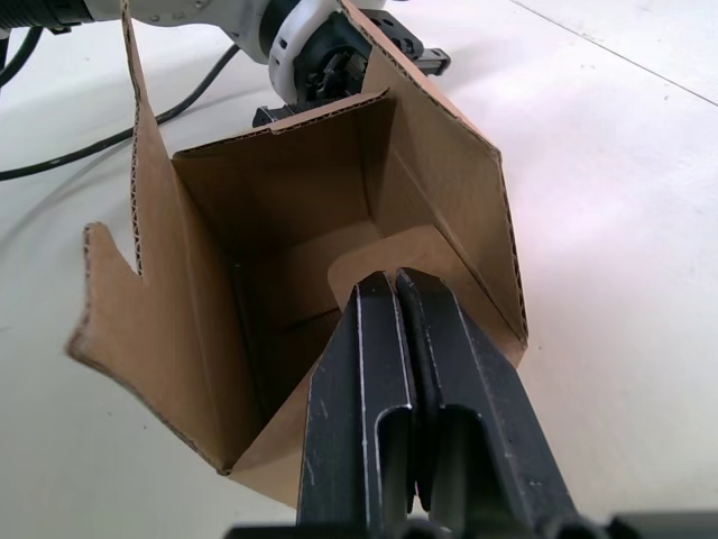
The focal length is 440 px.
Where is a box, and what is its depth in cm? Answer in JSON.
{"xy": [312, 227], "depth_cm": 18.2}
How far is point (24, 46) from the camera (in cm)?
23.8
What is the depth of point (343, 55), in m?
0.196
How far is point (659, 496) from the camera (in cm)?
12.2
